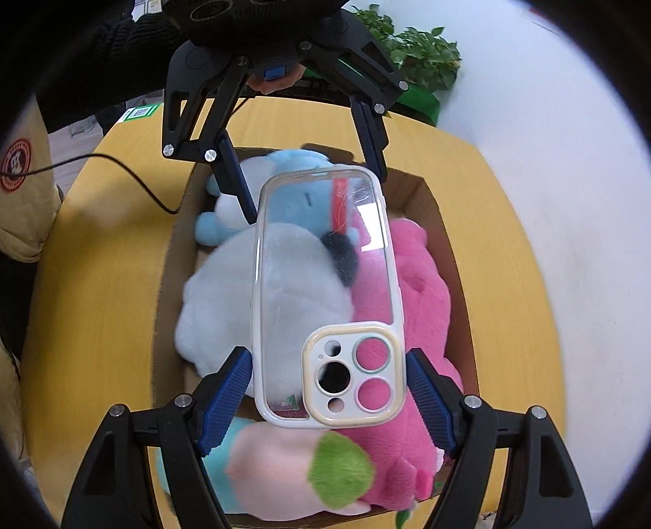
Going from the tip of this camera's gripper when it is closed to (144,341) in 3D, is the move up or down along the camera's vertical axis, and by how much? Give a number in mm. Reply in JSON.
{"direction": "down", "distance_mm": 45}

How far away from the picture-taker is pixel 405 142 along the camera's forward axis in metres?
0.651

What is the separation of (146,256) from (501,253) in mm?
797

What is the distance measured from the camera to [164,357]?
0.211 m

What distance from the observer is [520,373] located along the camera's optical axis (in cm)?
41.2

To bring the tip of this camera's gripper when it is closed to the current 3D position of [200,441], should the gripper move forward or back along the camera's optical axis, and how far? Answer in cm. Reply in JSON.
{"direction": "back", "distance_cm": 6.9}

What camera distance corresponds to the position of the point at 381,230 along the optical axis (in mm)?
146

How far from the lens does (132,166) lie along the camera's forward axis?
1.217ft

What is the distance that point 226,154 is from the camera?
5.02 inches

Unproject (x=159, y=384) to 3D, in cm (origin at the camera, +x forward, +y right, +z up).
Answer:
(19.1, -16.6, -10.2)

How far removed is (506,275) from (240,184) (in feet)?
2.146

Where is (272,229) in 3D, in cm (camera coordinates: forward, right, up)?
(14.6, -3.3, 3.1)

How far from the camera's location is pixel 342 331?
0.126m

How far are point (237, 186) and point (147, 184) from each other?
385 millimetres

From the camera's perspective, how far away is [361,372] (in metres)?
0.120

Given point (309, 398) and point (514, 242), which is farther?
point (514, 242)

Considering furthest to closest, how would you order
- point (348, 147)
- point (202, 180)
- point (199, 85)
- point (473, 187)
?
point (473, 187)
point (348, 147)
point (202, 180)
point (199, 85)

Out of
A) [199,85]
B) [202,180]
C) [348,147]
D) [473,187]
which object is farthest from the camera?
[473,187]

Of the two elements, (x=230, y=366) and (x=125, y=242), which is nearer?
(x=230, y=366)

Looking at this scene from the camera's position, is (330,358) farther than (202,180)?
No

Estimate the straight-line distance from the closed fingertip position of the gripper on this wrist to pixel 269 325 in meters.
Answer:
0.036

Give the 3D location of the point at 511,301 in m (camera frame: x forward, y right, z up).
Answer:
(0.495, 0.457, -0.049)

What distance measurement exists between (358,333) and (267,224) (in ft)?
0.273

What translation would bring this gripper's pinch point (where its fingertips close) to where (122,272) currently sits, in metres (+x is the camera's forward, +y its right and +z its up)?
(0.159, -0.316, 0.050)

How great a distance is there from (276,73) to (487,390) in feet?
1.762

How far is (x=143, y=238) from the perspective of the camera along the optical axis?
321 mm

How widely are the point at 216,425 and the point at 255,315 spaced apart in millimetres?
71
